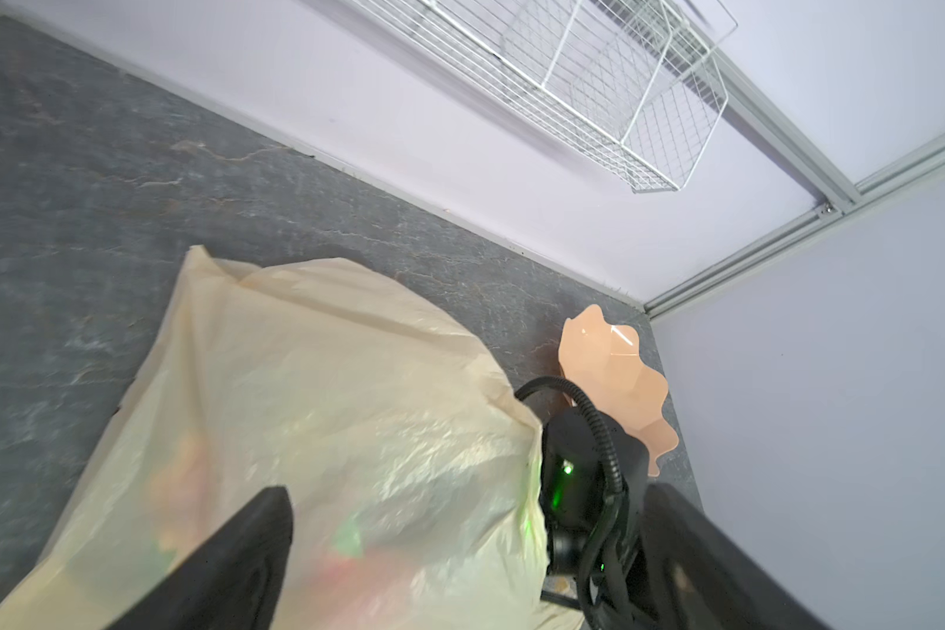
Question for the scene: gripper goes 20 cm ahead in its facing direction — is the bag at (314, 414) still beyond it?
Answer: No
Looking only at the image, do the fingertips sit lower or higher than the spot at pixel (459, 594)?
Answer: Higher
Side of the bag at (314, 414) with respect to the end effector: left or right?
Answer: Left
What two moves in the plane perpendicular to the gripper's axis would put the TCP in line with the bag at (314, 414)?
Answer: Left by 9.7 cm, down by 11.4 cm
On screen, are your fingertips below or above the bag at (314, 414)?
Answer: Below
